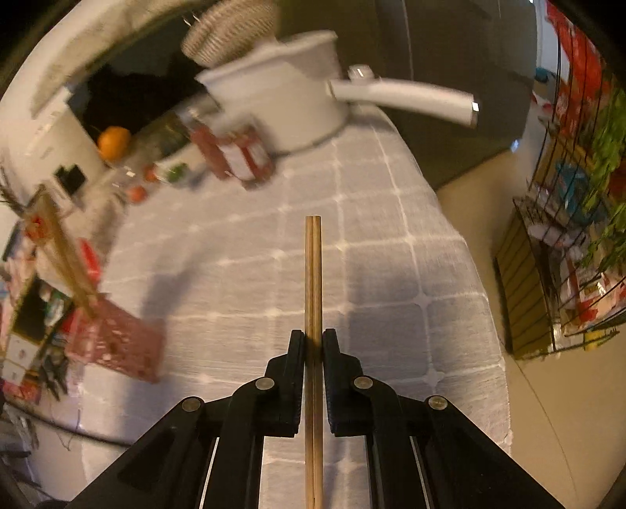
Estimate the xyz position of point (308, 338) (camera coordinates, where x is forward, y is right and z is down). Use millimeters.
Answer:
(115, -3, 31)

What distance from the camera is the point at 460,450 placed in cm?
4.6

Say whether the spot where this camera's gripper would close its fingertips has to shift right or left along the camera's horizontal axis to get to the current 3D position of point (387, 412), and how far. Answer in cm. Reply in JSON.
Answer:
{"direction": "right", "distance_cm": 2.1}

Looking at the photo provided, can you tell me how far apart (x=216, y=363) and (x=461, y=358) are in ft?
0.750

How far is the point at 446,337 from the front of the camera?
0.179 metres

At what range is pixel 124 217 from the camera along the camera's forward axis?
0.426 m

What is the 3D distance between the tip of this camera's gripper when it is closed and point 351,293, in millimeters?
101

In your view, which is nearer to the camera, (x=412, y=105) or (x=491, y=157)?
(x=412, y=105)

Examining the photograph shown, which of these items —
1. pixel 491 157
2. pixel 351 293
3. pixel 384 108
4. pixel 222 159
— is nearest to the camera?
pixel 351 293

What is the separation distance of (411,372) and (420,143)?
1.689ft

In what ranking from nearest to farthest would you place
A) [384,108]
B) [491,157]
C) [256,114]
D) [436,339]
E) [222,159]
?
[436,339] → [256,114] → [222,159] → [384,108] → [491,157]

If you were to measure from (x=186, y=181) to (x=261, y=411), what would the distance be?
45.3 centimetres

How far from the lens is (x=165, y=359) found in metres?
0.233

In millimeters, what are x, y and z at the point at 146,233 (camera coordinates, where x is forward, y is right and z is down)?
(361, -310, -78)

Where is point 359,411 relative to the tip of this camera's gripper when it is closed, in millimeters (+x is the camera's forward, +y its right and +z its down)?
(-61, 14, 8)

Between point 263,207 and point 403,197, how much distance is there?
182mm

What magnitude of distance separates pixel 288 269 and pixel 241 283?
0.056 meters

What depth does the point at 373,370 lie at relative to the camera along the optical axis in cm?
18.4

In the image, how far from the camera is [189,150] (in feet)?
1.100

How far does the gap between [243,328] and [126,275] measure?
273 mm

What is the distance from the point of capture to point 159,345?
0.787 feet

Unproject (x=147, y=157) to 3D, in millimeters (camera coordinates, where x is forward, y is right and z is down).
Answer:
(392, -372, -262)

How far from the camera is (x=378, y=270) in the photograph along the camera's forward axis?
227mm

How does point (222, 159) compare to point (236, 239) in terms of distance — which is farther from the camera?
point (222, 159)

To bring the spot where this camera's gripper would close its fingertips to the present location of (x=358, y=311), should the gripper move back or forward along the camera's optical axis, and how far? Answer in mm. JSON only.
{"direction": "forward", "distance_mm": 84}

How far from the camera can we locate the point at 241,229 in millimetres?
300

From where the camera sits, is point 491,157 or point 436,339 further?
point 491,157
